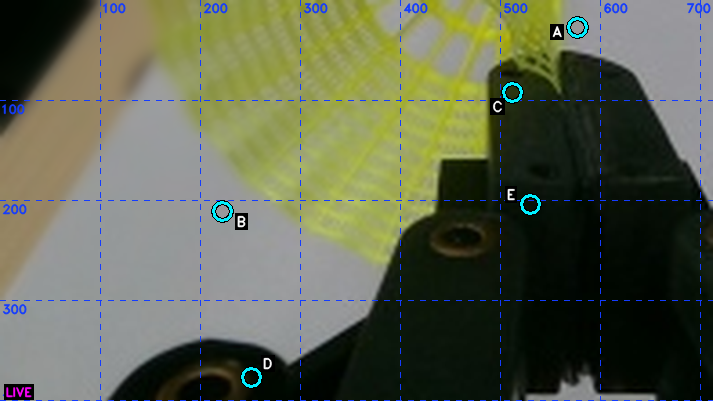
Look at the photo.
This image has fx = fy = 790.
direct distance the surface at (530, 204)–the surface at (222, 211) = 24 cm
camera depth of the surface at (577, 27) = 27 cm
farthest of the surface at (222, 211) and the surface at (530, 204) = the surface at (222, 211)
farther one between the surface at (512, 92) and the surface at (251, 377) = the surface at (512, 92)
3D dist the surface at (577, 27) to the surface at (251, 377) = 24 cm
